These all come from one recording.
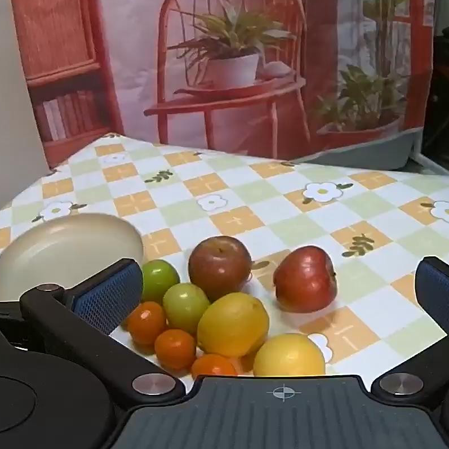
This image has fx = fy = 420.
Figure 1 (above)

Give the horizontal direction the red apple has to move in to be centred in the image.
left
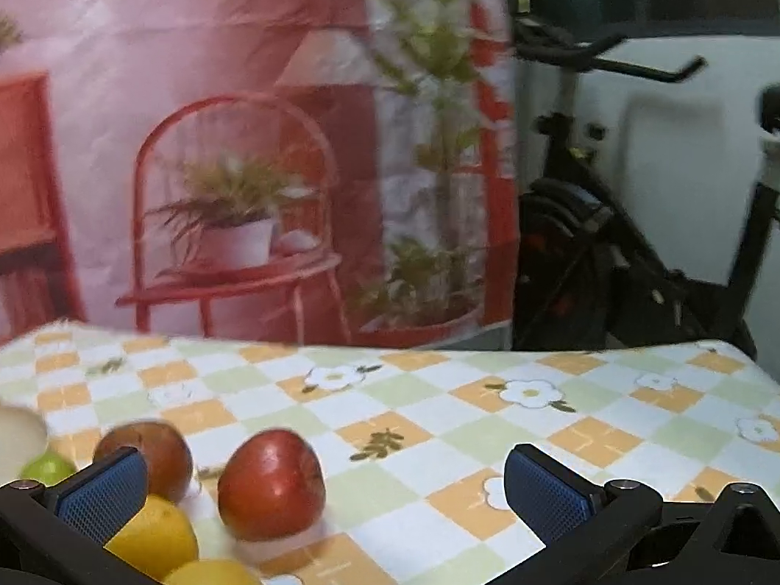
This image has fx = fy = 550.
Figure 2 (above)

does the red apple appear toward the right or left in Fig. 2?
left
